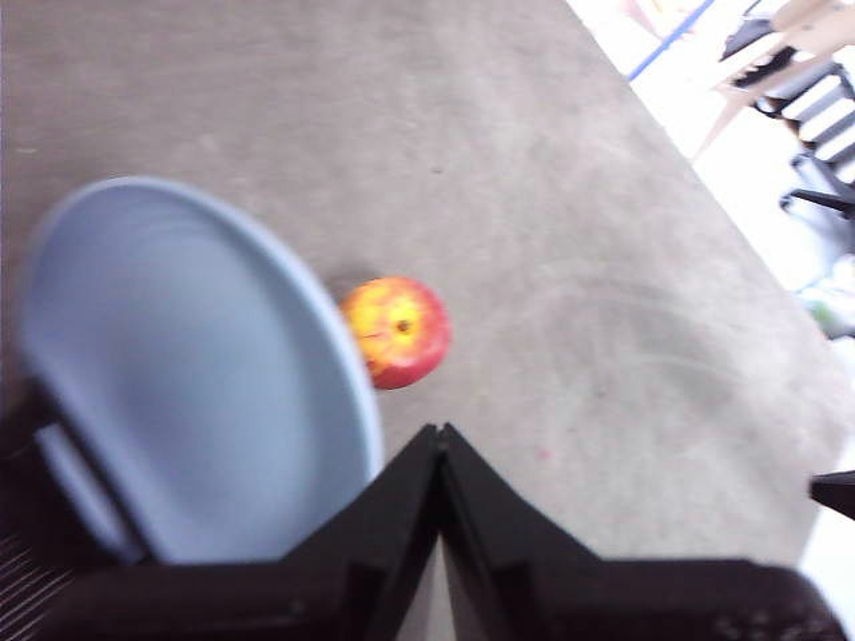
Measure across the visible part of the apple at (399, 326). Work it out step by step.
Physical size ≈ 7.1 cm
Opposite edges: (379, 279), (422, 377)
Size in the image = √((422 − 379)² + (377 − 279)²) = 107 px
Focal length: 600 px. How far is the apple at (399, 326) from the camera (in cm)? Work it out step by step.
Distance = focal length × physical size / size in the image = 600 × 7.1 / 107 = 39.8 cm
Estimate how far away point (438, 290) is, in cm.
49.4
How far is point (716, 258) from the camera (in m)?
0.71
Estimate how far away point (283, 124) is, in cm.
49.2
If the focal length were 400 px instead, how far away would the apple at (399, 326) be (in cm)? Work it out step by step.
Distance = focal length × physical size / size in the image = 400 × 7.1 / 107 = 26.5 cm
